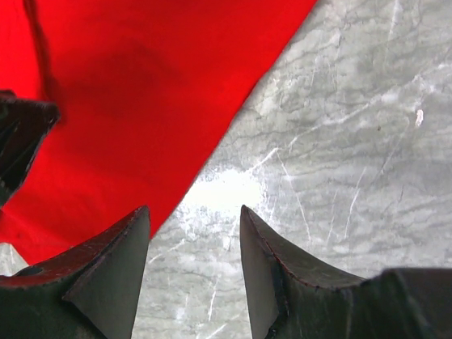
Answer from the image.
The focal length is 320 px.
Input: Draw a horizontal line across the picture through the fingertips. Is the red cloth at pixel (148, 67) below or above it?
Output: Above
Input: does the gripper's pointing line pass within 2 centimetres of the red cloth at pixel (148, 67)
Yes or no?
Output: No
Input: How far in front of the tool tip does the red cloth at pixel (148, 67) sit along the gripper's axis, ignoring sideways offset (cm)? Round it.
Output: 13 centimetres
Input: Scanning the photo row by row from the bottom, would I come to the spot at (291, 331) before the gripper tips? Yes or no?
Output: Yes
